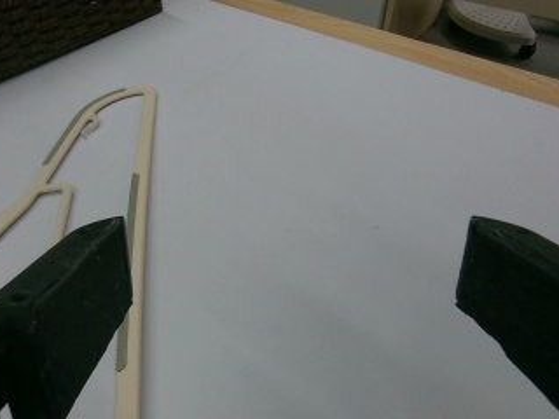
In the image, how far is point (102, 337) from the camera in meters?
0.08

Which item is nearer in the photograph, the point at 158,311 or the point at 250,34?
the point at 158,311

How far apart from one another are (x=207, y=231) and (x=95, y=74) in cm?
25.8

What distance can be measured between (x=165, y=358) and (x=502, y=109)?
34.1 cm

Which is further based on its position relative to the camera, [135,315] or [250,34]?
[250,34]

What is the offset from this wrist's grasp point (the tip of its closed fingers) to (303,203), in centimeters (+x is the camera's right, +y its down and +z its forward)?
(1.3, -1.1, 15.7)

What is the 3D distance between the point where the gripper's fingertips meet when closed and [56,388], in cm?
6.9

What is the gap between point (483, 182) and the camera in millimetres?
285

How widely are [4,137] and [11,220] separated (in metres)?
0.11

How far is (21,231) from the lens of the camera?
251 mm

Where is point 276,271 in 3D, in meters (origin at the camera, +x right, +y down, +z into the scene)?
(-0.002, 0.038, 0.233)

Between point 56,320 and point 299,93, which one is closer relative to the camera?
point 56,320

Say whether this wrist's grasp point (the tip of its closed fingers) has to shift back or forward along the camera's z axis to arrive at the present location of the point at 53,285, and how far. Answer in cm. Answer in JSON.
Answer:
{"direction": "back", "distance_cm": 4.9}

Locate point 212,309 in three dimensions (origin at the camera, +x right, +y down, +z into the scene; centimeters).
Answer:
(-3.9, 5.7, 21.5)

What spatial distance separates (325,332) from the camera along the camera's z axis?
0.21 metres

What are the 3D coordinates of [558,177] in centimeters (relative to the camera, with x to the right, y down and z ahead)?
(20.4, -2.4, 28.8)

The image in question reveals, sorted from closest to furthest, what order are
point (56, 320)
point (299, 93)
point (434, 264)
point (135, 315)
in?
point (56, 320) < point (135, 315) < point (434, 264) < point (299, 93)

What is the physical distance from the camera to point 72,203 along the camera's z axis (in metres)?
0.27

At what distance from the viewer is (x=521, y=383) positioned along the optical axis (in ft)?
0.63

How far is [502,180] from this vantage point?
0.937 feet

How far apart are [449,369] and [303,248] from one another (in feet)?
0.34

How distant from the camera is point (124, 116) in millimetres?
342

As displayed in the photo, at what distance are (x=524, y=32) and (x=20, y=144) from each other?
5.988 ft

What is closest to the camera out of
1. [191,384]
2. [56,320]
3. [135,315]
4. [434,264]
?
[56,320]

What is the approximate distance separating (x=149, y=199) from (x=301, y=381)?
16.2cm

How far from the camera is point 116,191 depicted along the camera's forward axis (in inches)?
10.92

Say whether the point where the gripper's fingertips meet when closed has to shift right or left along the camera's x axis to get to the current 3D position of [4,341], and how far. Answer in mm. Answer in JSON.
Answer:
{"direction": "left", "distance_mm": 47}
